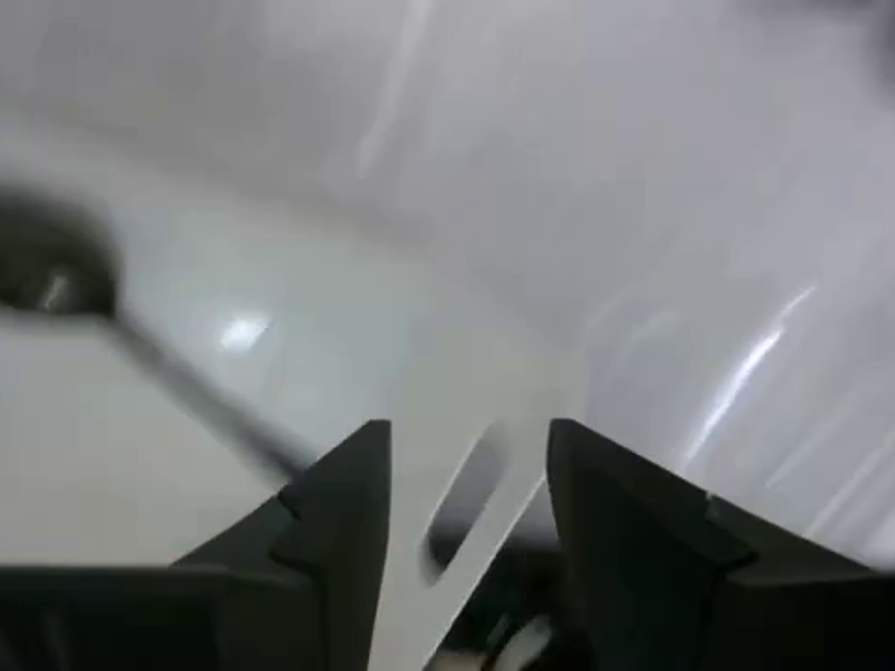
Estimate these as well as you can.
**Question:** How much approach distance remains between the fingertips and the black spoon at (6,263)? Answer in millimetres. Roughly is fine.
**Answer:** 83 mm

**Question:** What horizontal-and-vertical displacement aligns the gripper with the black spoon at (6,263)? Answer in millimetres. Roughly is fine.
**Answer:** 134 mm left / 13 mm up

